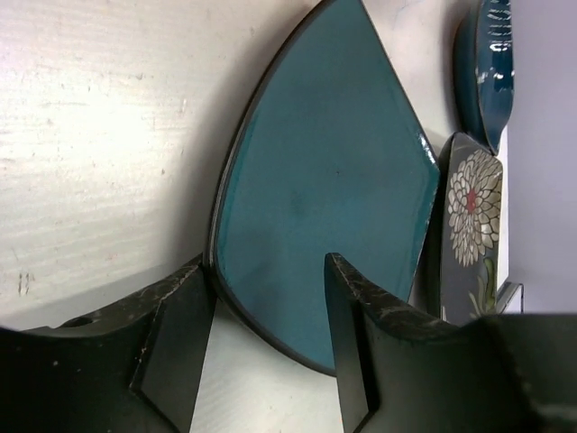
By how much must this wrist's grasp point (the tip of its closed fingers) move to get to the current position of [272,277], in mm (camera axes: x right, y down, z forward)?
(1, 10, 15)

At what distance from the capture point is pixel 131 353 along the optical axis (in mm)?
66

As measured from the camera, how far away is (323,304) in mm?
195

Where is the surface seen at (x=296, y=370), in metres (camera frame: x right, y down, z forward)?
(0.008, 0.084, 0.197)

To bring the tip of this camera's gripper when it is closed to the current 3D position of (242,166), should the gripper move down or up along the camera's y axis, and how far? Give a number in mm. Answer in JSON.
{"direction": "up", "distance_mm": 39}

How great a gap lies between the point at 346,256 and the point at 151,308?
145mm

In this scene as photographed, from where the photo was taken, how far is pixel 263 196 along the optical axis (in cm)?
15.9

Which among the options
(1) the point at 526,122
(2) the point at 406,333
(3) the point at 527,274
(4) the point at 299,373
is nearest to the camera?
(2) the point at 406,333

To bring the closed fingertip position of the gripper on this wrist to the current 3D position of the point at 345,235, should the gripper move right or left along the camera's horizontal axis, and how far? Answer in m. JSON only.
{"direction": "right", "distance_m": 0.043}

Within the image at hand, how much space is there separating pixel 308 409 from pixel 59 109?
0.19 m

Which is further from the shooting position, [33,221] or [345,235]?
[345,235]

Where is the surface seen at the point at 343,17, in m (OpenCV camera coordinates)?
(0.033, -0.106, 0.184)

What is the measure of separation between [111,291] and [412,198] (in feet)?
0.73

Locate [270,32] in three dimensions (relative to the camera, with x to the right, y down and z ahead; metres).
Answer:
(-0.006, -0.092, 0.173)

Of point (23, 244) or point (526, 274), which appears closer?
point (23, 244)

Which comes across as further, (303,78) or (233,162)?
(303,78)

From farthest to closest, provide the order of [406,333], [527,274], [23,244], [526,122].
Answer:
[527,274] > [526,122] > [23,244] > [406,333]

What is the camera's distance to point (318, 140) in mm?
186

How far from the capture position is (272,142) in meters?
0.16

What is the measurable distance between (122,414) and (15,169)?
0.255 ft

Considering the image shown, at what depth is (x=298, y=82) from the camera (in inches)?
6.62

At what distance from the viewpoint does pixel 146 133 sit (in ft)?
0.43

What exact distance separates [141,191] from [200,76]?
0.179ft

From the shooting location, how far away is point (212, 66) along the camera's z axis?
150 mm

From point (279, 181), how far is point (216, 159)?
3.1 cm

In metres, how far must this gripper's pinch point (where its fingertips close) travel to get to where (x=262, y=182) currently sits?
0.03

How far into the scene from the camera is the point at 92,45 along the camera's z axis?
115 millimetres
